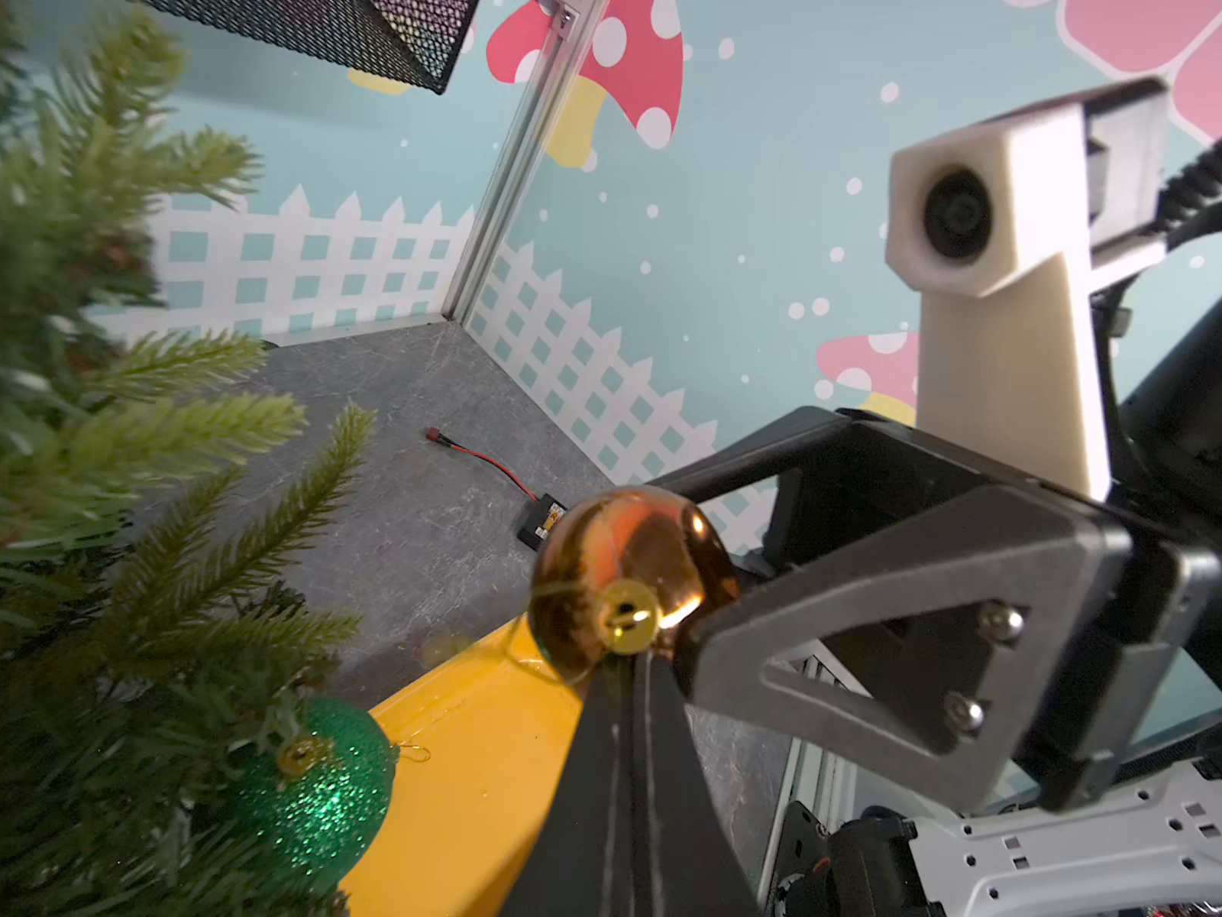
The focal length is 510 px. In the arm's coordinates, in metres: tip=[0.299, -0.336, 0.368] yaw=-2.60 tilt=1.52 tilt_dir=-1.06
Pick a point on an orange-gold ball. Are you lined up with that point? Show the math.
Orange-gold ball: pixel (632, 568)
Going straight down, the gripper lands at: (627, 735)
Gap right in the picture ~ -0.011 m
Gap up in the picture ~ 0.019 m
Picture right, in the arm's axes = (cos(yaw), sin(yaw)) = (cos(-2.60), sin(-2.60)) = (-0.857, -0.516)
Picture up, in the arm's axes = (-sin(yaw), cos(yaw)) = (0.516, -0.857)
Move = gap right * picture right + gap up * picture up = -0.011 * (-0.857, -0.516) + 0.019 * (0.516, -0.857) = (0.019, -0.011) m
Goal = tip + move = (0.299, -0.336) + (0.019, -0.011) = (0.318, -0.347) m
Distance to move = sqrt(0.019**2 + (-0.011)**2) = 0.022 m
Lined up (within 0.02 m)? 0.022 >= 0.02, so no
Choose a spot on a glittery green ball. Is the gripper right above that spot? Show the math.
Glittery green ball: pixel (317, 813)
Going straight down, the gripper lands at: (627, 735)
Gap right in the picture ~ -0.041 m
Gap up in the picture ~ 0.025 m (measured parallel to the ground, though from here the point appears below the landing spot)
Picture right, in the arm's axes = (cos(yaw), sin(yaw)) = (cos(-2.60), sin(-2.60)) = (-0.857, -0.516)
Picture up, in the arm's axes = (-sin(yaw), cos(yaw)) = (0.516, -0.857)
Move = gap right * picture right + gap up * picture up = -0.041 * (-0.857, -0.516) + 0.025 * (0.516, -0.857) = (0.048, 0.000) m
Goal = tip + move = (0.299, -0.336) + (0.048, 0.000) = (0.347, -0.336) m
Distance to move = sqrt(0.048**2 + 0.000**2) = 0.048 m
Lined up (within 0.02 m)? 0.048 >= 0.02, so no
